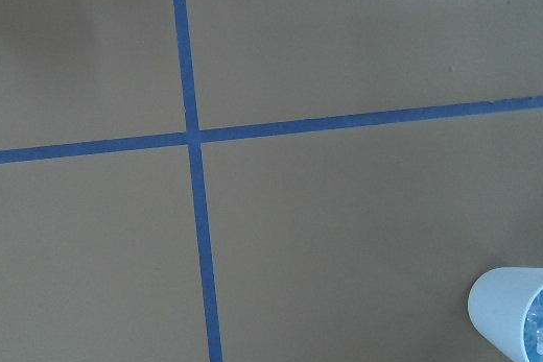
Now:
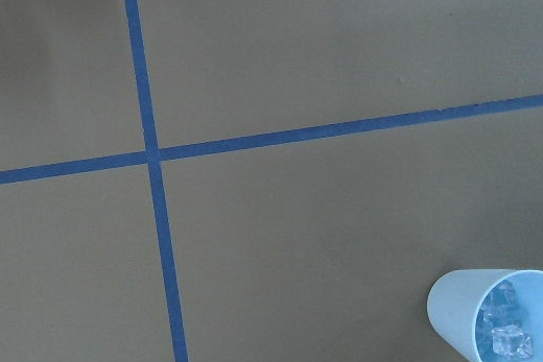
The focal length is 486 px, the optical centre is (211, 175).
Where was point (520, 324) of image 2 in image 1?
out of view
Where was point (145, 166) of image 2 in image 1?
[185, 147]
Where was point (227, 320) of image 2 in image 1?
[261, 307]
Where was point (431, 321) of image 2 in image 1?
[472, 319]
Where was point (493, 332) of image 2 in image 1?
[538, 332]
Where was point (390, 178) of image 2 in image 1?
[435, 170]
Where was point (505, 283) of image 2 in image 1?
out of view
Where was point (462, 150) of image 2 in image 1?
[512, 145]
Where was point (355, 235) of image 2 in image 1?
[397, 227]
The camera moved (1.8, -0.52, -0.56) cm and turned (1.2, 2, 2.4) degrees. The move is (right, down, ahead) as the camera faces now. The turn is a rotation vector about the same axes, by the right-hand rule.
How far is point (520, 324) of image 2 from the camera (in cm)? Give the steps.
Same point in image 1: out of view, so can't triangulate
Depth ≈ 34.4 cm
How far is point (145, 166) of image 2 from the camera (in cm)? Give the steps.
Same point in image 1: (185, 147)
Lens distortion: small
Corrected for the turn = (185, 147) rotated by (-1.2, -2, -2.4) degrees = (167, 159)
Shift in x = 167 − 145 = 22 px
Pixels from centre = 167 − 211 = -44 px
Depth = (focal length × move right − pixels from centre × move ahead) / shift = (486 × 1.8 − (-44) × (-0.56)) / 22 = (874.8 − 24.64) / 22 = 850.16 / 22 = 38.6 cm
